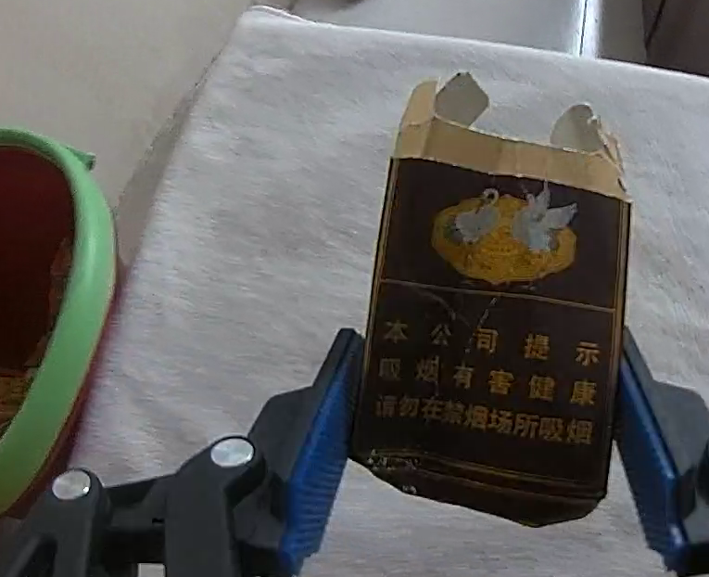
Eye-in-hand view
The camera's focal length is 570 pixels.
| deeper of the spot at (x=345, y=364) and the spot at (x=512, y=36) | spot at (x=512, y=36) |
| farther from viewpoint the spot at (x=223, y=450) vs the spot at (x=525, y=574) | spot at (x=525, y=574) |
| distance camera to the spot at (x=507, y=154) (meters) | 0.109 |
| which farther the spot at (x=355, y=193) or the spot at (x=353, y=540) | spot at (x=355, y=193) |
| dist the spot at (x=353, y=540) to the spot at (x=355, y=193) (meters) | 0.176 |
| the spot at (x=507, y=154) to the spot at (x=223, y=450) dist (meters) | 0.077 |
